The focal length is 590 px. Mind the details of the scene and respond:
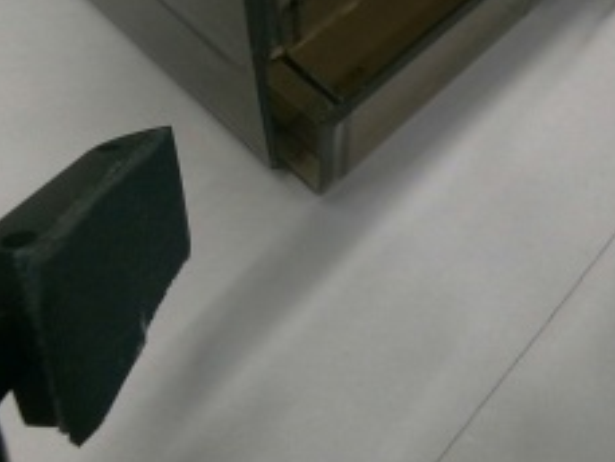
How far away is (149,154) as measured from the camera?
0.291 ft

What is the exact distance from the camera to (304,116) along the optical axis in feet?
0.373

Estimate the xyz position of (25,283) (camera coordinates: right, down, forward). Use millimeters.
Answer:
(-30, 6, 66)

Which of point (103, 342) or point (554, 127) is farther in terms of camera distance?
point (554, 127)

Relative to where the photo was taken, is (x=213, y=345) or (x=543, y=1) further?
(x=543, y=1)

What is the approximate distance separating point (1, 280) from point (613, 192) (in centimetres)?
13.1

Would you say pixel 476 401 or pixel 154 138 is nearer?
pixel 154 138

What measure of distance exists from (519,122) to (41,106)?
120 mm

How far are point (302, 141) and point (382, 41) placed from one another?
46 millimetres

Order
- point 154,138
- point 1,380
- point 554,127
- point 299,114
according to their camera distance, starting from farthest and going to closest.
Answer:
point 554,127, point 299,114, point 154,138, point 1,380

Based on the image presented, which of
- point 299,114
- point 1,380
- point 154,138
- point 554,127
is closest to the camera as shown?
point 1,380

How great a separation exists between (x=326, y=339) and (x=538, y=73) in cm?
9.3

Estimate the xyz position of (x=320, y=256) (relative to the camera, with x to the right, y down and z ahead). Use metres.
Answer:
(0.003, 0.006, 0.133)

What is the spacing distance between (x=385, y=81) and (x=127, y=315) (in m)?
0.065

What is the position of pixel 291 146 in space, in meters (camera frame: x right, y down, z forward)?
(-0.003, -0.018, 0.128)

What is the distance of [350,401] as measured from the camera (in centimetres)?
12.1

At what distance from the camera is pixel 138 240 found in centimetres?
8.7

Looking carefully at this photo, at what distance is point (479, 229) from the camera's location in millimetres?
135

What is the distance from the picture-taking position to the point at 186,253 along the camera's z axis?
0.103m

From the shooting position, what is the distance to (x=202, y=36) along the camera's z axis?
0.375ft

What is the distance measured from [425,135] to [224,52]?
5.7cm

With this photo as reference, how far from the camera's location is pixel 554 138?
5.68 inches

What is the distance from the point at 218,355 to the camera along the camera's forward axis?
12.6cm
